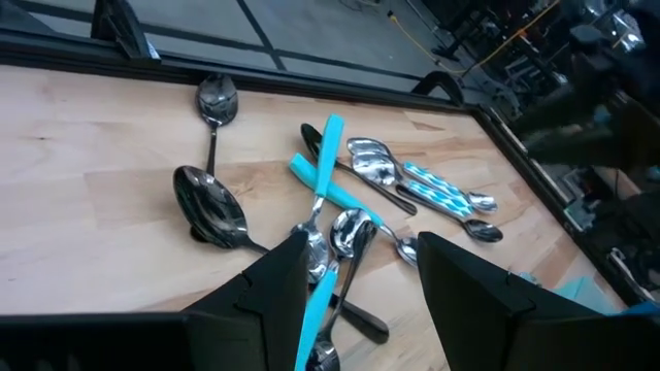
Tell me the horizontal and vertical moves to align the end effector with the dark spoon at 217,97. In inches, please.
5 in left / 1 in up
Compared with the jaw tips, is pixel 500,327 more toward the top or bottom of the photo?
bottom
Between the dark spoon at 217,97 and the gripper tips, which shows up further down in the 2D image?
the gripper tips
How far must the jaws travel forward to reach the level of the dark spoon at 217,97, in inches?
approx. 8 in
